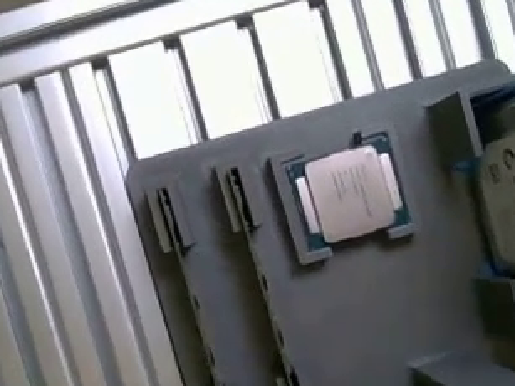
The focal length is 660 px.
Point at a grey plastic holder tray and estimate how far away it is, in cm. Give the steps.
Position in the image: (297, 339)
Endpoints: (176, 342), (482, 255)
Size in pixels = √((482 - 176)² + (342 - 255)²) = 318 px
Real size ≈ 16.9 cm
Distance from the camera = focal length × real size / size in pixels = 660 × 16.9 / 318 = 35.1 cm
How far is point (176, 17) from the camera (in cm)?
35.2
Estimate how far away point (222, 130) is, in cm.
35.4
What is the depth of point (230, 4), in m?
0.352
